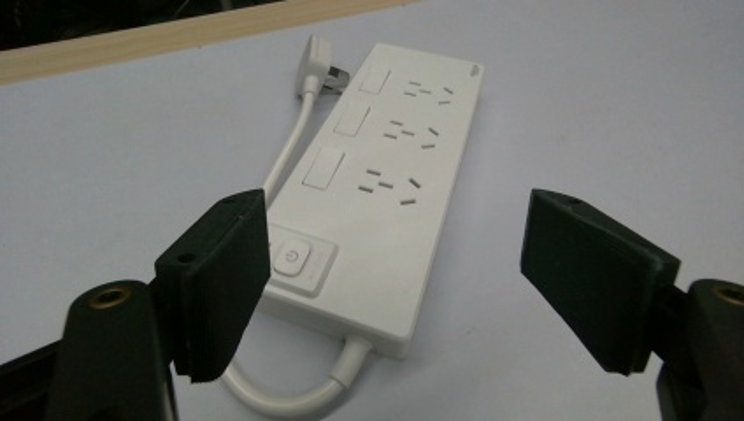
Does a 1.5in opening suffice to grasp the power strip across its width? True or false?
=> false
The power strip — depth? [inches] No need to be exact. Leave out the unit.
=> 8
